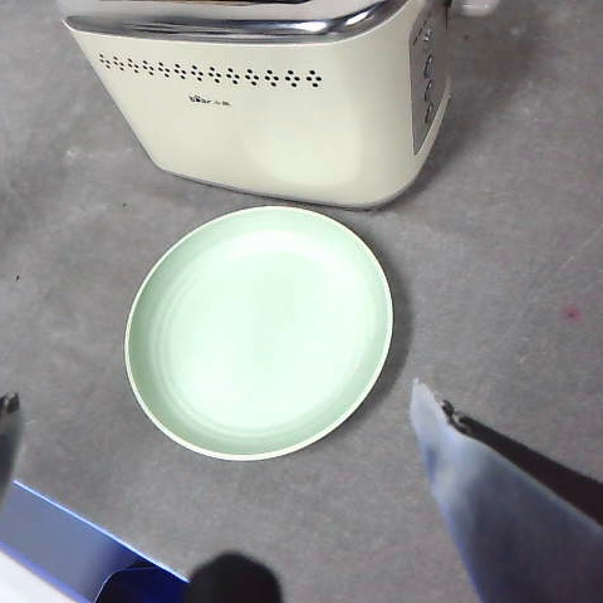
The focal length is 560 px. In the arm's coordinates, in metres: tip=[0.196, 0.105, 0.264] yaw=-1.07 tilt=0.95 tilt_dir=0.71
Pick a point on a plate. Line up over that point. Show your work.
Plate: at (258, 329)
Where the gripper would land: (335, 555)
Gap right in the picture ≈ -0.041 m
Gap up in the picture ≈ 0.154 m
Picture right, in the arm's axes = (cos(yaw), sin(yaw)) = (cos(-1.07), sin(-1.07)) = (0.480, -0.877)
Picture up, in the arm's axes = (-sin(yaw), cos(yaw)) = (0.877, 0.480)
Move = gap right · picture right + gap up · picture up = -0.041 · (0.480, -0.877) + 0.154 · (0.877, 0.480) = (0.115, 0.110) m
New position = tip + move = (0.196, 0.105) + (0.115, 0.110) = (0.311, 0.215) m
Distance to move = √(0.115² + 0.110²) = 0.159 m
Lined up before moving (within 0.02 m)? 0.159 ≥ 0.02, so no
